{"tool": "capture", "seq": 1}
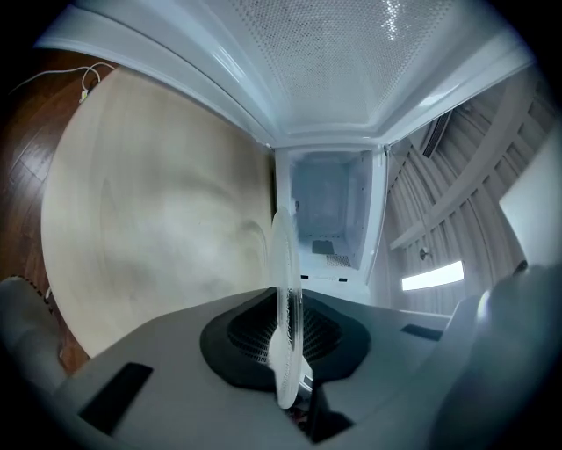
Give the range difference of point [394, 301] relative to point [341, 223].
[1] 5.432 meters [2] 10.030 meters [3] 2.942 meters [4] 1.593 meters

[4] 1.593 meters

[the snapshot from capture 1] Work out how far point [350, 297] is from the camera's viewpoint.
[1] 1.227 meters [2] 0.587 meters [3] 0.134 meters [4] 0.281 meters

[4] 0.281 meters

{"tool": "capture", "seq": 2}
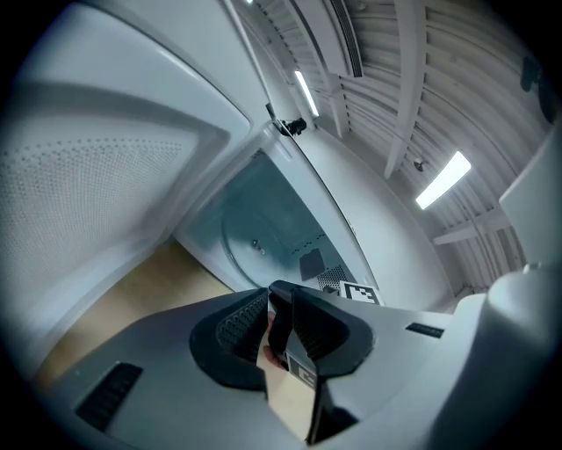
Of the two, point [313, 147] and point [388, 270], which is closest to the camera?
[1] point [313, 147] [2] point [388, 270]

[2] point [388, 270]

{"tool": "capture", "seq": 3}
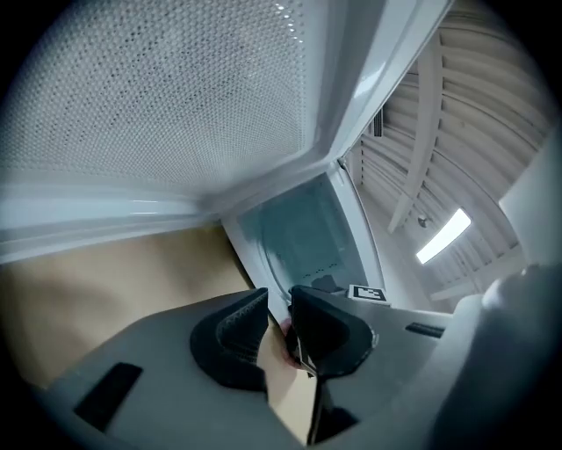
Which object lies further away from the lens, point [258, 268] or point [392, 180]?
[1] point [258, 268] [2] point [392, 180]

[2] point [392, 180]

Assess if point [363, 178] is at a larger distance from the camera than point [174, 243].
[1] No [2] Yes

[2] Yes

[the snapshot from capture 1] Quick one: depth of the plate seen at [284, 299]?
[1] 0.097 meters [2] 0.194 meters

[1] 0.097 meters

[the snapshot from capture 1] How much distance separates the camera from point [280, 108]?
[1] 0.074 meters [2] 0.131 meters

[2] 0.131 meters

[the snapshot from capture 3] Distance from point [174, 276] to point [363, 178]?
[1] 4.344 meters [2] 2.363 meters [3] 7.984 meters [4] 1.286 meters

[1] 4.344 meters

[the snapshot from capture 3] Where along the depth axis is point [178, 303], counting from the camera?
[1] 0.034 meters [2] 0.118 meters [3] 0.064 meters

[2] 0.118 meters

